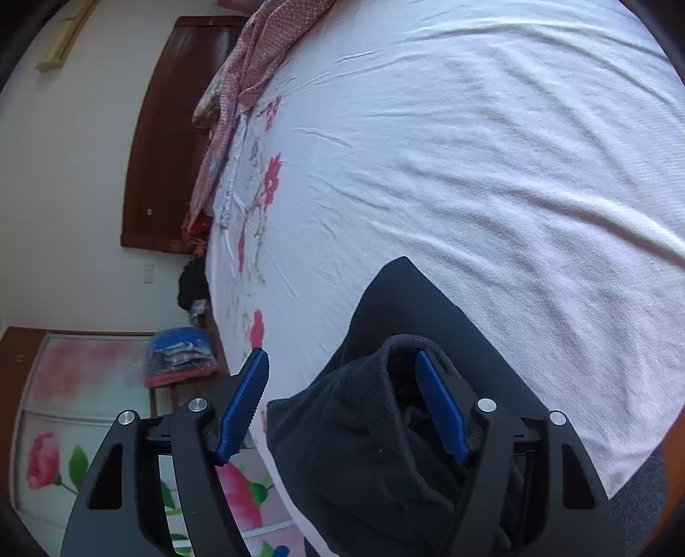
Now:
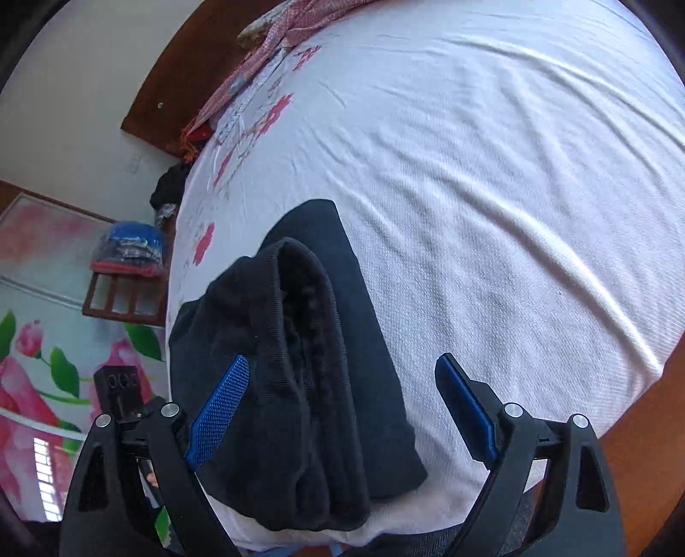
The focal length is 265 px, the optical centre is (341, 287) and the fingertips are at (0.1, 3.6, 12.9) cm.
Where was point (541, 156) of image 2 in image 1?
[584, 131]
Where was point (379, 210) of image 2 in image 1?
[456, 246]
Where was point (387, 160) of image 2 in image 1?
[436, 190]
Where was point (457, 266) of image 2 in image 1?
[562, 277]
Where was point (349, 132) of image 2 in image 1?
[373, 172]
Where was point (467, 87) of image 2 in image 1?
[473, 81]
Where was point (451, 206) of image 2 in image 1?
[532, 218]
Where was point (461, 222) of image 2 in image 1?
[548, 231]
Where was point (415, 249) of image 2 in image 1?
[514, 275]
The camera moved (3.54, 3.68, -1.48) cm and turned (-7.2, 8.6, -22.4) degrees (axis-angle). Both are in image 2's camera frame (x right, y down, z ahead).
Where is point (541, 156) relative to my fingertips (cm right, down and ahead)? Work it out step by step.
Match in image 1: (584, 131)
Lens distortion: too large to triangulate
Depth ≈ 11.5 cm
Right of the camera ≈ 12.6 cm
Down from the camera ≈ -8.2 cm
From the fingertips = (right, down, depth) - fingertips = (12.6, -8.2, 11.5) - (0.1, 3.6, 12.9) = (12.5, -11.8, -1.4) cm
Between the fingers? no
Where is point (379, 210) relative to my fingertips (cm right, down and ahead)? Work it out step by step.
Match in image 1: (456, 246)
Lens distortion: too large to triangulate
Depth ≈ 19.6 cm
Right of the camera ≈ 2.9 cm
Down from the camera ≈ -5.9 cm
From the fingertips = (right, down, depth) - fingertips = (2.9, -5.9, 19.6) - (0.1, 3.6, 12.9) = (2.8, -9.5, 6.7) cm
Between the fingers? no
